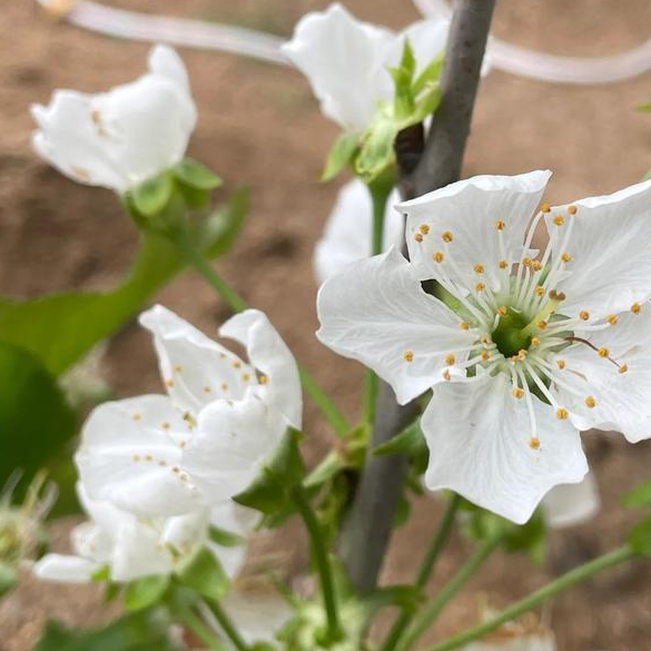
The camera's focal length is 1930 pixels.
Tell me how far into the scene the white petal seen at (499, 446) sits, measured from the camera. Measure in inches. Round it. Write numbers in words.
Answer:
Six inches
